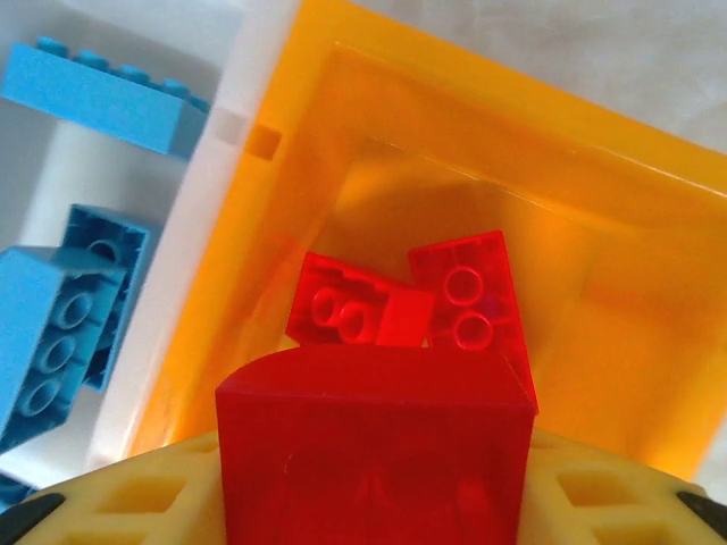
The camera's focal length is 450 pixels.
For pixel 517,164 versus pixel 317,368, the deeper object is pixel 517,164.
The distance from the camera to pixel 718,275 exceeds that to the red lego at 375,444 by 3 cm.
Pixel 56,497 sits 6 cm from the camera.
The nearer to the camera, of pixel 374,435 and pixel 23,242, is pixel 374,435.
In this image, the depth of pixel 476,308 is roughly 15 cm.
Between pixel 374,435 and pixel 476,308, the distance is 9 cm.
